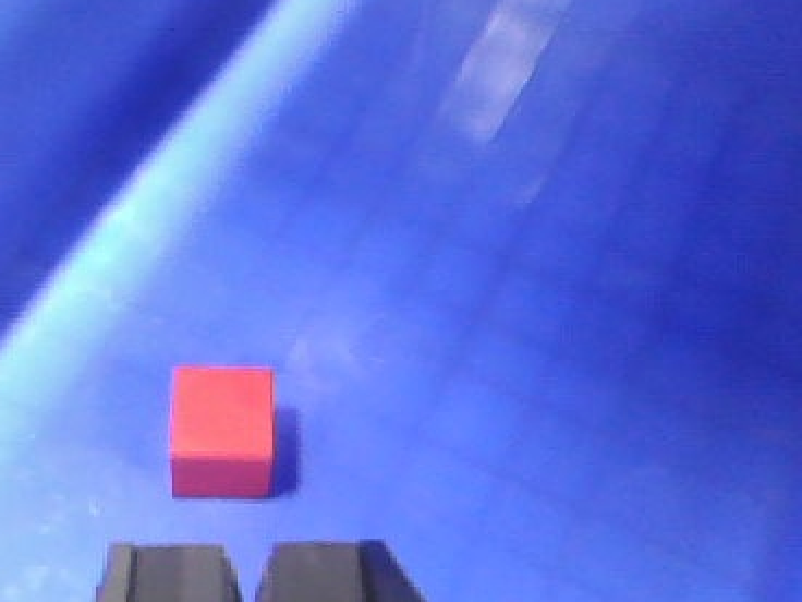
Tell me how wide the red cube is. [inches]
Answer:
1.4 inches
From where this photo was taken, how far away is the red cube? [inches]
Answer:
14.7 inches
